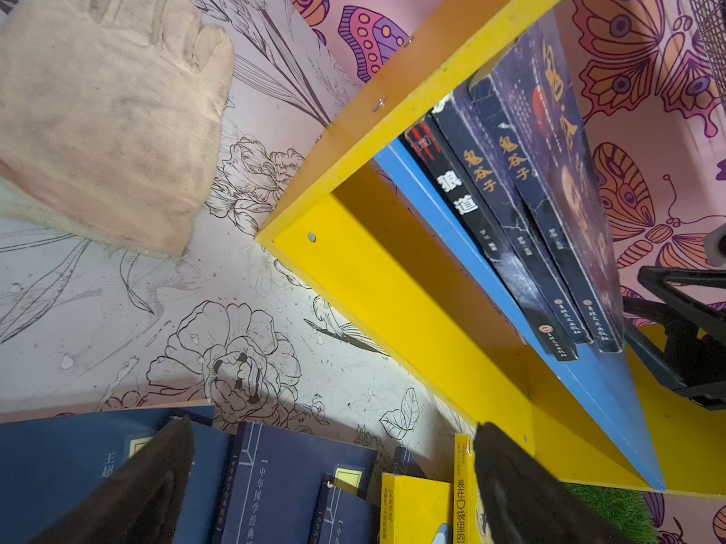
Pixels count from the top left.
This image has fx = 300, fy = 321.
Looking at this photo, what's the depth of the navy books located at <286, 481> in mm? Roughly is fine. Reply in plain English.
I'd estimate 184 mm.

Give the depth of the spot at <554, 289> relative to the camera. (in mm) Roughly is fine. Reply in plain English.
Estimated at 222 mm.

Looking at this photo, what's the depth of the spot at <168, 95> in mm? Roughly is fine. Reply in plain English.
Roughly 226 mm from the viewpoint.

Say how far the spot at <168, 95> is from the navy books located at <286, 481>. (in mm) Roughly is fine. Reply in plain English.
It comes to 275 mm.

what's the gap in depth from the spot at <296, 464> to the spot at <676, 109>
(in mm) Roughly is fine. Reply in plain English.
Just about 270 mm.

